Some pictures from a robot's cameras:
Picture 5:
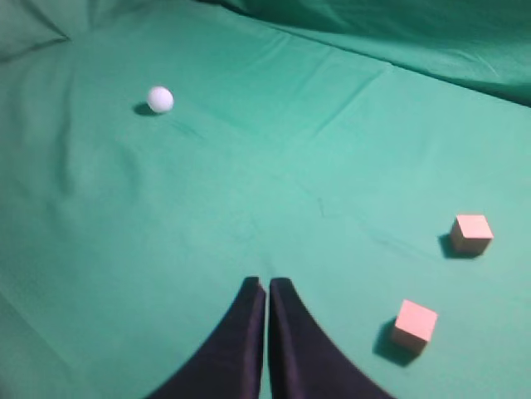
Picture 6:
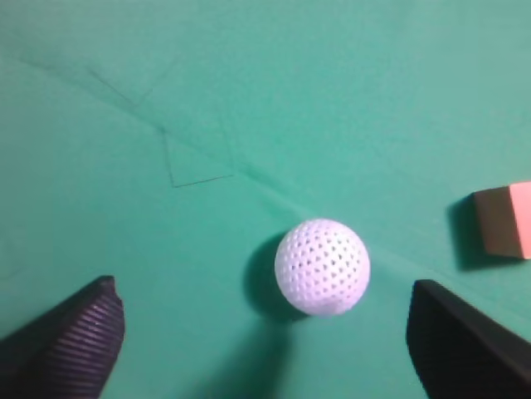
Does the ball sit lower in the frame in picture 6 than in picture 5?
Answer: Yes.
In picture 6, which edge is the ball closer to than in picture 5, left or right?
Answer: Right.
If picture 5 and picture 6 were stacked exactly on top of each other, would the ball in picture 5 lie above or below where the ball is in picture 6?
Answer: Above.
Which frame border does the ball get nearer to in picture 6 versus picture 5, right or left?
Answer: Right.
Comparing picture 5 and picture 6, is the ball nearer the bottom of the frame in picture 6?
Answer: Yes.
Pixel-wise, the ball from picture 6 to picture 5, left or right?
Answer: Left.
